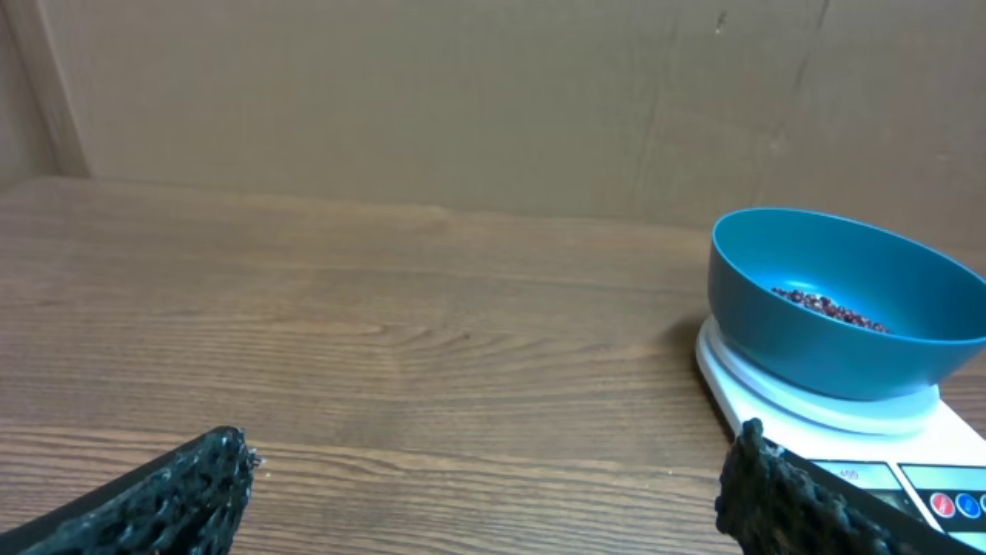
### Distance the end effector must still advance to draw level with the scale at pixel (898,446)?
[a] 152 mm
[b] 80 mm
a

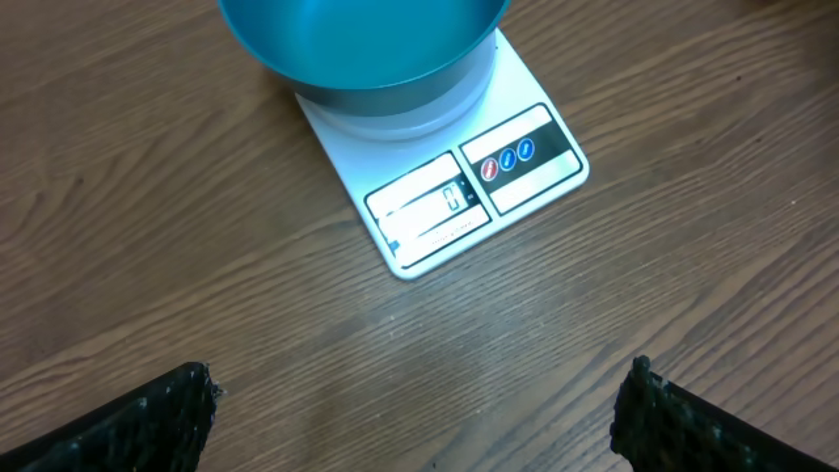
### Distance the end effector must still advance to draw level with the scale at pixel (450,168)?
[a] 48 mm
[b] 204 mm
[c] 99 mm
b

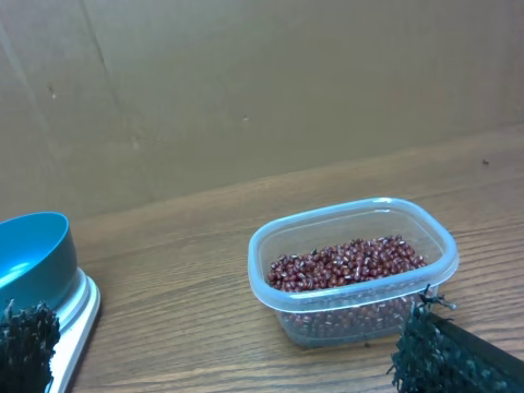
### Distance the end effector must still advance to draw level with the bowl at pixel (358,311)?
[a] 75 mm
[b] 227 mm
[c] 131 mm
c

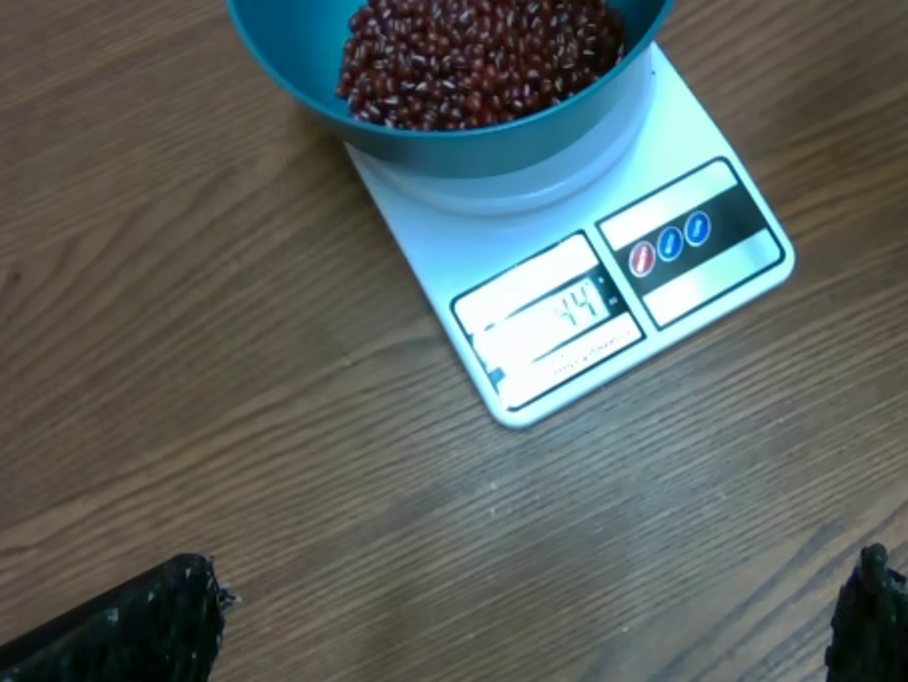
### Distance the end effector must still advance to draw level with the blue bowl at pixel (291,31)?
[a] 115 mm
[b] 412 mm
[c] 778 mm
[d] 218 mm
d

